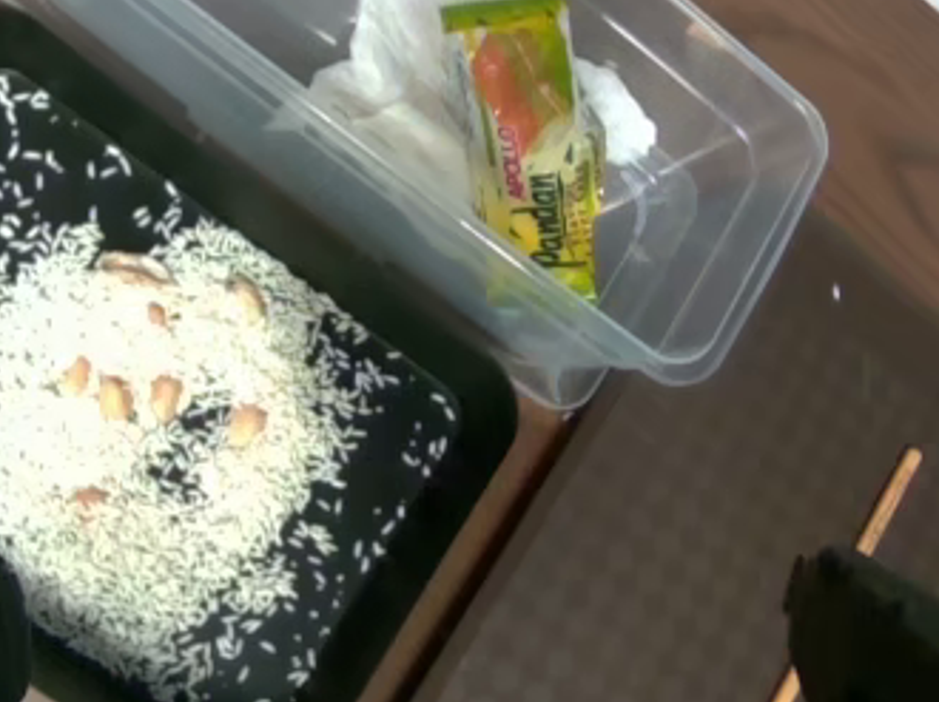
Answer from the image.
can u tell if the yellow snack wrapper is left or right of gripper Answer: right
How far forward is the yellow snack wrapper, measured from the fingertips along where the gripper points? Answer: around 0.310 meters
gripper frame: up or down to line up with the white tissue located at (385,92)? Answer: down
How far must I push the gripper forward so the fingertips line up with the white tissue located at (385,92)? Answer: around 0.327 meters
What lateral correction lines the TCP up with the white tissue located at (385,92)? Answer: left: 0.008 meters
